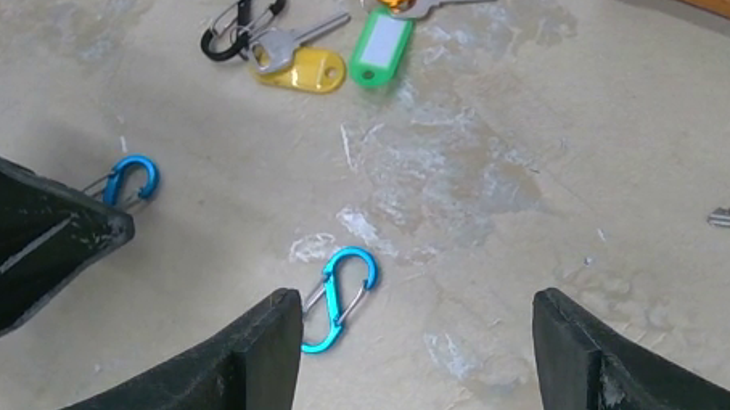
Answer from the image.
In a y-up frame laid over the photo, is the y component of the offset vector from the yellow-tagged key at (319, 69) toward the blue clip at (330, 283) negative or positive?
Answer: negative
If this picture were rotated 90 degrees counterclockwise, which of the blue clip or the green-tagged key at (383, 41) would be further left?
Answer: the green-tagged key
